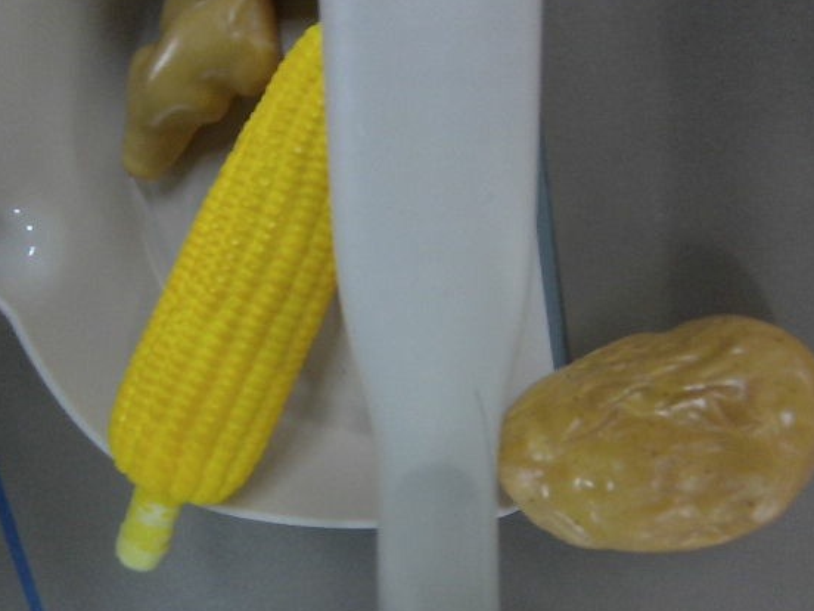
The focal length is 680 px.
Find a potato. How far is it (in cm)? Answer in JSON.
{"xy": [674, 440], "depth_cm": 18.1}
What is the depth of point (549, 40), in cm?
21.0
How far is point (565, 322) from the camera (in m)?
0.230
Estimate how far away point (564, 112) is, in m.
0.214
